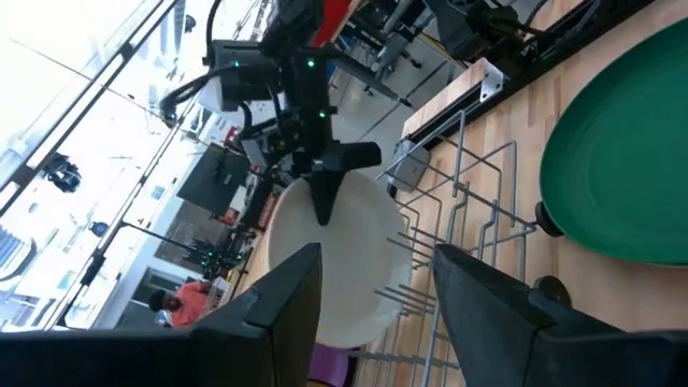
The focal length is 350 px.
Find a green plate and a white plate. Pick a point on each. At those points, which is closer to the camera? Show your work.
Green plate: pixel (615, 157), depth ≈ 36.8 cm
White plate: pixel (367, 263), depth ≈ 48.1 cm
Depths: 36.8 < 48.1
Closer to the camera: green plate
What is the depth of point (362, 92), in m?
5.014
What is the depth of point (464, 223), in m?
0.551
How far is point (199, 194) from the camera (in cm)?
293.6
